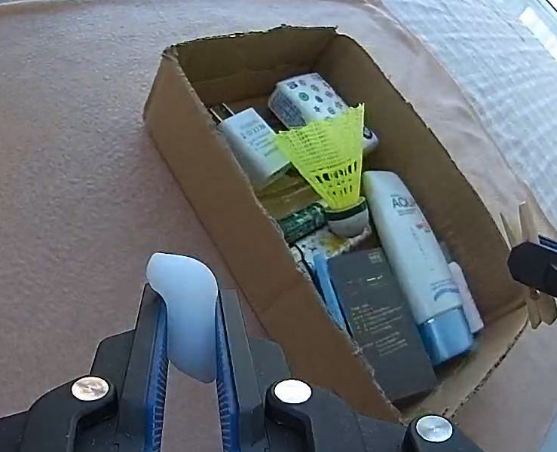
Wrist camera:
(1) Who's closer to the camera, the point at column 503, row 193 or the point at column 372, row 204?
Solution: the point at column 372, row 204
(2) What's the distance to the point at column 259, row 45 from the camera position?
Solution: about 12.0 inches
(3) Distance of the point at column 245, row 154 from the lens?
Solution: about 11.2 inches
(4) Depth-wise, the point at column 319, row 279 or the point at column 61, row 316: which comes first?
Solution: the point at column 61, row 316
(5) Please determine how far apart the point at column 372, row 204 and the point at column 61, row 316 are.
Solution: about 8.5 inches
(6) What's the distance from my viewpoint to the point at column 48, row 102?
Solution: about 10.6 inches
